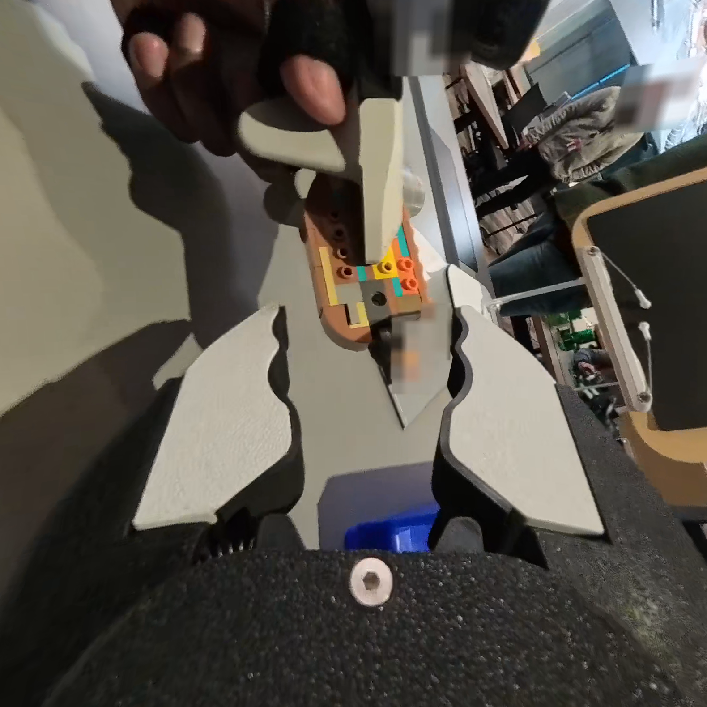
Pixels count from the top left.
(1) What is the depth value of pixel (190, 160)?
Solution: 8.1 in.
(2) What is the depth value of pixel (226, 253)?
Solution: 8.3 in.
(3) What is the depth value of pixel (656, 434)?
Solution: 16.1 in.
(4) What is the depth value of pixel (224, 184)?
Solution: 8.7 in.
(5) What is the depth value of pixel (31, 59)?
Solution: 6.1 in.
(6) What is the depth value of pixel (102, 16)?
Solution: 7.2 in.
